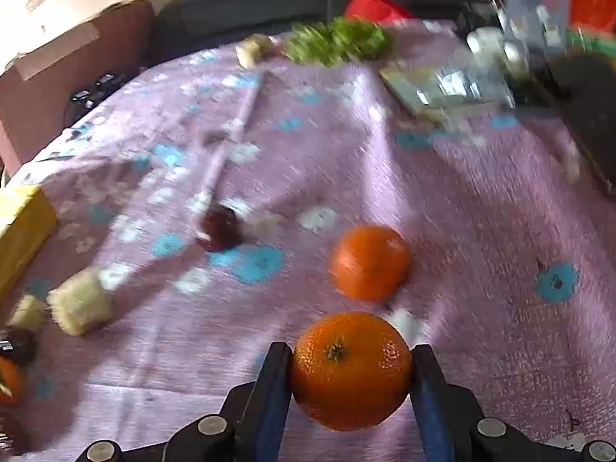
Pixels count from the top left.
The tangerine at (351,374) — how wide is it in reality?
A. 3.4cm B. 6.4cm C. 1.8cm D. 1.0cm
A
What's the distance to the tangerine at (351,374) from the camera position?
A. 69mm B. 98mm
B
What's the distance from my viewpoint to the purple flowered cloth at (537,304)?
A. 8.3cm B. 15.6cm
B
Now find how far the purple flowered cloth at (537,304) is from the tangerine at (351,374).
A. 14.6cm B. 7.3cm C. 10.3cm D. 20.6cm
C
